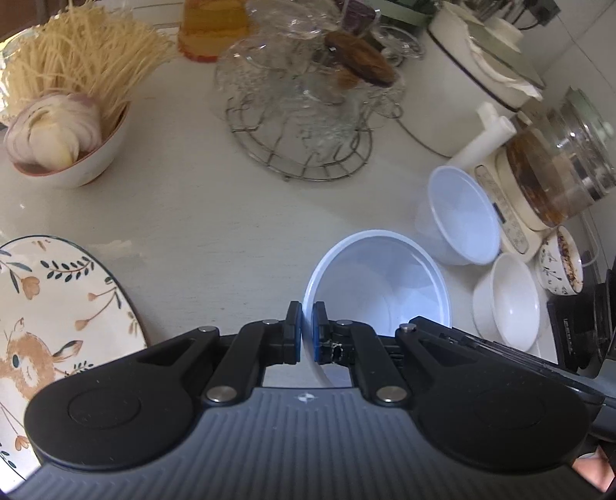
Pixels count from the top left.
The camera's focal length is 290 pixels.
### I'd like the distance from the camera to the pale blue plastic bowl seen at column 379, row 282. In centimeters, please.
20.3 cm.

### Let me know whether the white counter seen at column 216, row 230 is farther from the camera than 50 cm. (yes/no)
No.

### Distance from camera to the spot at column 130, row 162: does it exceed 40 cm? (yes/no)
No.

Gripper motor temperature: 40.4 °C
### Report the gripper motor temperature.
40.4 °C

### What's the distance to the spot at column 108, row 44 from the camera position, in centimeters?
14.3 cm.

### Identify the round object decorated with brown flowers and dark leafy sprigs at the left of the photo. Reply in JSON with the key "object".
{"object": "plate"}

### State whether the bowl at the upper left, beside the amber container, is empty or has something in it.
It has garlic and a bunch of thin, pale strands in it.

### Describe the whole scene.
A black gripper reaches over a pale counter, with a whitish plastic bowl between its fingers. Around it are a floral plate, a bowl holding garlic and thin pale strands, and a wire rack of clear glassware. More white containers, a glass jar and other kitchen items crowd the right side.

